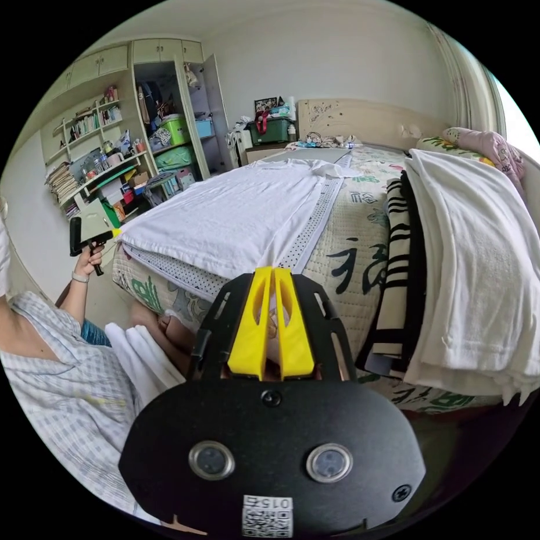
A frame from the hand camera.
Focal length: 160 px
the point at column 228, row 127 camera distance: 2492 millimeters.
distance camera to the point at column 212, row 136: 2838 millimeters.
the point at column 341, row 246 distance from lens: 316 millimeters.
